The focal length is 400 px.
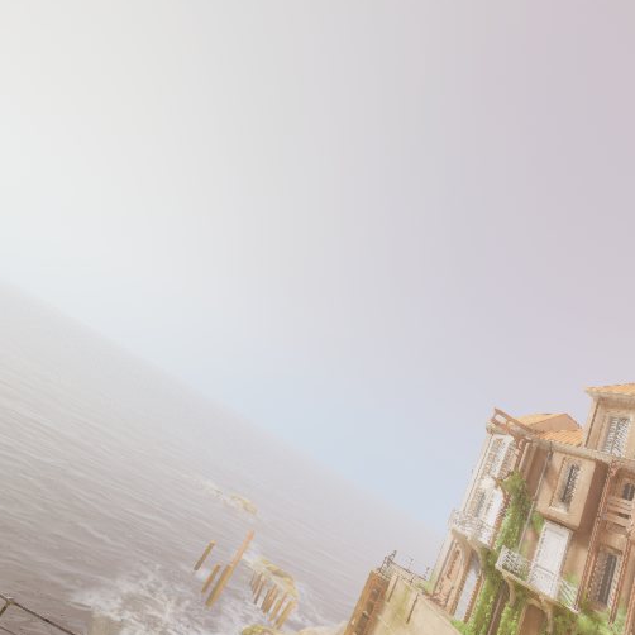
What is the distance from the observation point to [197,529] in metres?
48.0

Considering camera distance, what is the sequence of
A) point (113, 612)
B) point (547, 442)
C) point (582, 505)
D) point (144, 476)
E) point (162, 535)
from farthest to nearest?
point (144, 476)
point (162, 535)
point (547, 442)
point (113, 612)
point (582, 505)

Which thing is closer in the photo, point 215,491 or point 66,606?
point 66,606

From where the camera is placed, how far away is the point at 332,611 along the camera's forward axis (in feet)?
151

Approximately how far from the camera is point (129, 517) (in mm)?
40469

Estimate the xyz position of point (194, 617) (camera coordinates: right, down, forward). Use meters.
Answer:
(-8.35, 20.73, 29.81)

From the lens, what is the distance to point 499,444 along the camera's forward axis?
102ft

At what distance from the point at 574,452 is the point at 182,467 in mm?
66936

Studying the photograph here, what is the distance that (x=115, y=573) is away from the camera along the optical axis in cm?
2984

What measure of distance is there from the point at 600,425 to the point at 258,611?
3129 cm

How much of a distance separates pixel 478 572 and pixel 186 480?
5240 cm

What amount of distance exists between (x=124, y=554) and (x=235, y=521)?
29.1 meters

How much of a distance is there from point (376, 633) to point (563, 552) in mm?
11723

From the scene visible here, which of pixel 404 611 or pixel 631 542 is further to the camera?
pixel 404 611

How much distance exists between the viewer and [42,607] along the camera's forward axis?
22.9m

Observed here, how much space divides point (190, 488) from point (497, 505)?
49325mm

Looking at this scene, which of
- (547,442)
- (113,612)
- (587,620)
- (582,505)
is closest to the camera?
(587,620)

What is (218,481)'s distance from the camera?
81.2 m

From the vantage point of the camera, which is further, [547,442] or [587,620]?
[547,442]

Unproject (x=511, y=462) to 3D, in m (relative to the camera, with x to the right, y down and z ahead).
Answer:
(14.30, 10.54, 29.19)

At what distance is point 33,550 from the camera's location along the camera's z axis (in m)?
27.2

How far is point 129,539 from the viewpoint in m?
36.1

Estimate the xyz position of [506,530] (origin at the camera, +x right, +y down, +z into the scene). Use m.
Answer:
(12.09, 13.45, 25.55)
